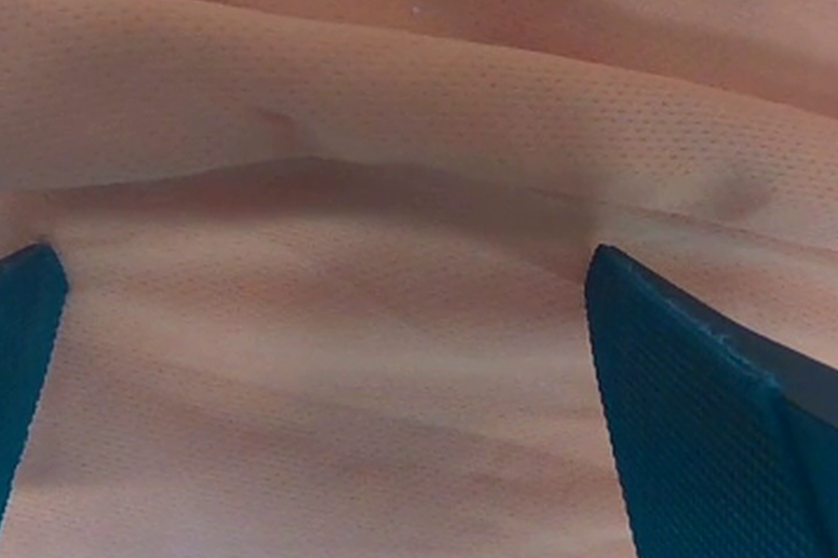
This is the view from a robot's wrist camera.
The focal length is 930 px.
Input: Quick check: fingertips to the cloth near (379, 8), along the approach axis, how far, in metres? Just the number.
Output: 0.020
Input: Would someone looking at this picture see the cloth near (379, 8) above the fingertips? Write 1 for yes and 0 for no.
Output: 1
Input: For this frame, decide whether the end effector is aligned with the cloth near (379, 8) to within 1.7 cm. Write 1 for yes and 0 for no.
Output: 0
